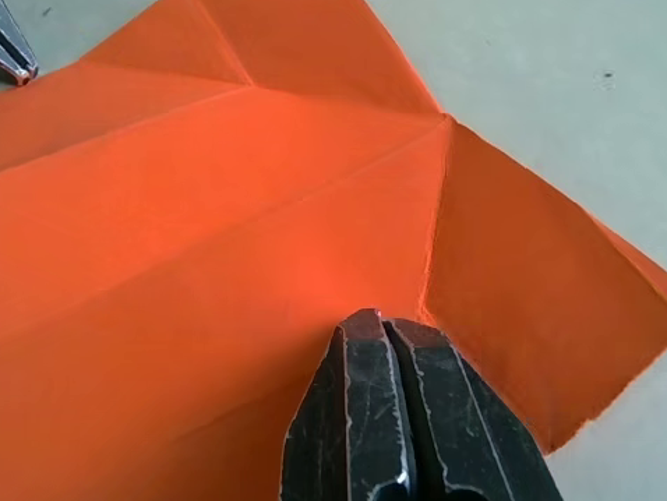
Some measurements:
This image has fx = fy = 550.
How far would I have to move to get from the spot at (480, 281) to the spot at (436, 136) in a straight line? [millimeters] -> distance from the spot at (480, 281) to the spot at (436, 136) is roughly 39 mm
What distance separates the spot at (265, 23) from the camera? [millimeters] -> Measured from the camera, the spot at (265, 23) is 150 mm away.
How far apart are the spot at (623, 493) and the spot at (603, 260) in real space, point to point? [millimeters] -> The spot at (603, 260) lies at a distance from the spot at (623, 493) of about 43 mm.
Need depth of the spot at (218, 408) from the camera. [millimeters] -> Along the camera's viewing axis, the spot at (218, 408) is 94 mm out.
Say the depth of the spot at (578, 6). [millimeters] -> The distance between the lens and the spot at (578, 6) is 160 mm.
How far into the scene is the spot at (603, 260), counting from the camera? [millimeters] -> The camera sees the spot at (603, 260) at a depth of 106 mm.
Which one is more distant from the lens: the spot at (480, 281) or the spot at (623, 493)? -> Between the spot at (480, 281) and the spot at (623, 493), the more distant from the lens is the spot at (480, 281).
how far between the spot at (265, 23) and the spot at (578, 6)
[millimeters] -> Going straight from the spot at (265, 23) to the spot at (578, 6) covers 92 mm.
